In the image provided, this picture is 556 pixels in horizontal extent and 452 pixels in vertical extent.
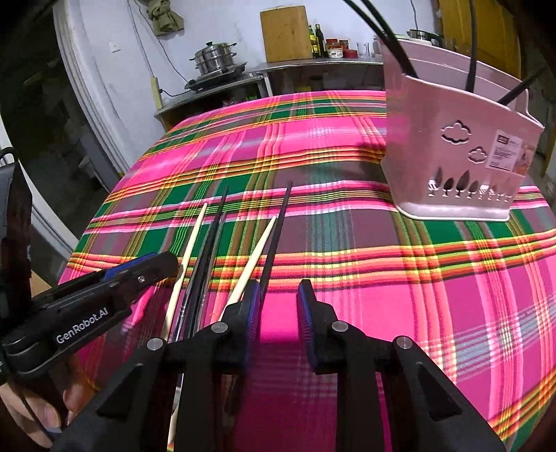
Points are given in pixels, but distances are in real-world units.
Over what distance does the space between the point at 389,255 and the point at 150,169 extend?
15.49 inches

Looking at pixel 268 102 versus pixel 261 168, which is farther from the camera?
pixel 268 102

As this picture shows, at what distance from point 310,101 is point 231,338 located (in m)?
0.460

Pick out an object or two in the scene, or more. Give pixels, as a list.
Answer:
- pink utensil holder (455,156)

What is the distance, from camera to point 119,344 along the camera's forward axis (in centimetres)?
13.2

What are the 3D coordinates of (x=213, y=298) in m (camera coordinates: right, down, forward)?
(-0.046, 0.048, 0.147)

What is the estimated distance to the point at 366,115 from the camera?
0.293 m

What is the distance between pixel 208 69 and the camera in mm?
986

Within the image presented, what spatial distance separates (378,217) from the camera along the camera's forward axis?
15.9 centimetres

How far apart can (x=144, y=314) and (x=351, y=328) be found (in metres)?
0.164

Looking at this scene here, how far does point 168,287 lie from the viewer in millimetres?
163

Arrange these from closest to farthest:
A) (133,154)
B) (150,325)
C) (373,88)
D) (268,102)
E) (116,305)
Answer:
(116,305), (150,325), (268,102), (133,154), (373,88)

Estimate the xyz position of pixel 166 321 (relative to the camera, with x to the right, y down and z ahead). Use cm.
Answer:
(-8.6, 6.9, 14.1)

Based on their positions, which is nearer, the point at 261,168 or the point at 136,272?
the point at 136,272

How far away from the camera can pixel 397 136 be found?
0.150 m

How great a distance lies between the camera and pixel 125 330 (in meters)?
0.140

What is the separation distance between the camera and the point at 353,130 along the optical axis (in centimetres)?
26.0
